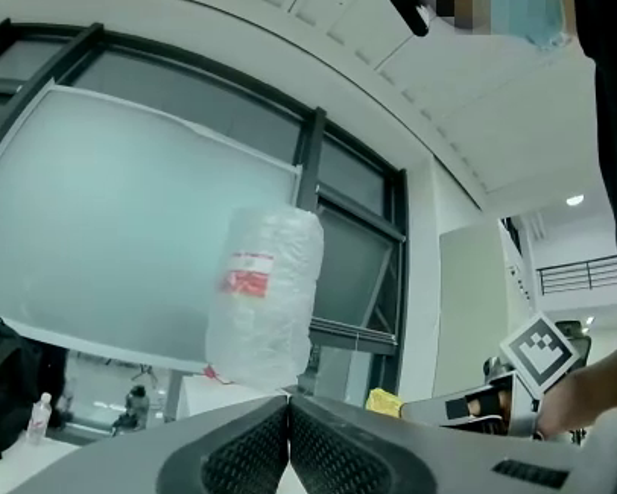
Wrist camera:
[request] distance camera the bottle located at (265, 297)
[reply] The distance between the lens and the bottle located at (265, 297) is 0.5 m.
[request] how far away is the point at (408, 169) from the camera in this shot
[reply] The distance between the lens and the point at (408, 169) is 2.3 m.
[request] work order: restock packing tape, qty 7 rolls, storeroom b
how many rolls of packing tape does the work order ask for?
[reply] 7 rolls
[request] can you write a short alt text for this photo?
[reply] a wrist-camera view of a white plastic-wrapped bundle standing in front of tall windows.
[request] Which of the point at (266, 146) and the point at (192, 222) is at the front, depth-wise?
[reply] Comparing the point at (266, 146) with the point at (192, 222), the nearer to the camera is the point at (192, 222).
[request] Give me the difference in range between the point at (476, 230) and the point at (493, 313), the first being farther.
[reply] The distance from the camera to the point at (476, 230) exceeds that to the point at (493, 313) by 0.3 m.
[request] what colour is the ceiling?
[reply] the ceiling is white.
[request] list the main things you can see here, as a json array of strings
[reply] ["plastic-wrapped bundle", "large pale panel", "windows", "clear bottle", "square black and white marker", "gripper jaws"]
